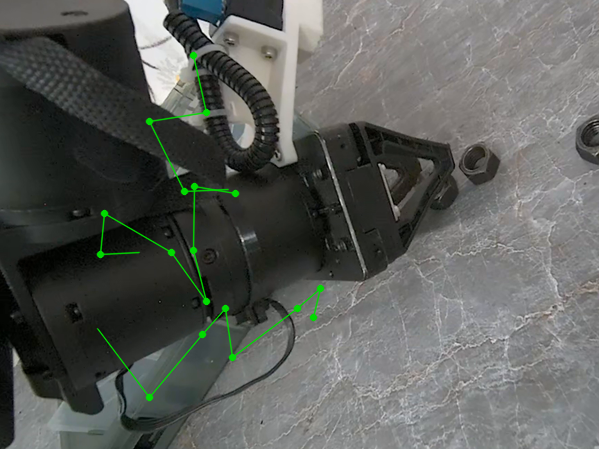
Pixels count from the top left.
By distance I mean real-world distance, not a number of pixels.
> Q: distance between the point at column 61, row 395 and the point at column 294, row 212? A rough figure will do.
11cm
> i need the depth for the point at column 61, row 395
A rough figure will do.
21cm
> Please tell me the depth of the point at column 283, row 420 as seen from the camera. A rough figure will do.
32cm
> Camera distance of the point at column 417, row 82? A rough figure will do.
35cm
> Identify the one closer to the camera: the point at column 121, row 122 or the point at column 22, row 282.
the point at column 121, row 122
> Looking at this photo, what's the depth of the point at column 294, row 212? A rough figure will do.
22cm
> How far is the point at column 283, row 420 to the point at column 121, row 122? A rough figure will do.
22cm
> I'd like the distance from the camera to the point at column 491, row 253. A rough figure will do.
24cm
